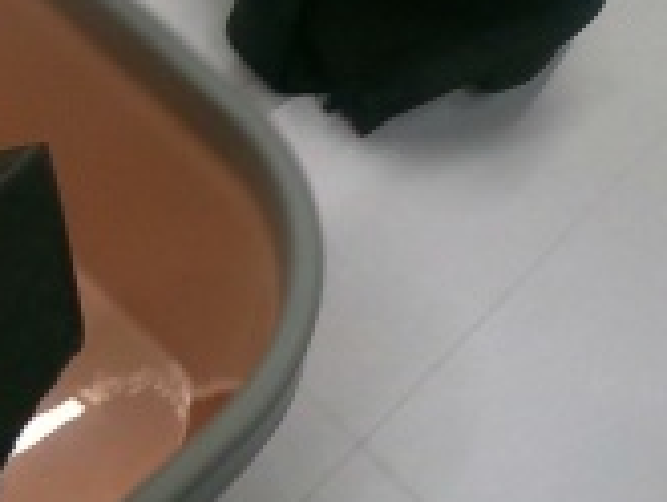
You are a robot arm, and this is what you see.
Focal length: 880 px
- Guess how far the surface at [382, 467] is from the lens.
- Roughly 19.6 centimeters from the viewpoint.
- Need the farther of the surface at [656, 439] and the surface at [515, 135] from the camera.
- I think the surface at [515, 135].
- Where along the depth axis is the surface at [252, 390], counting from the camera?
- It's about 10.8 centimeters away.
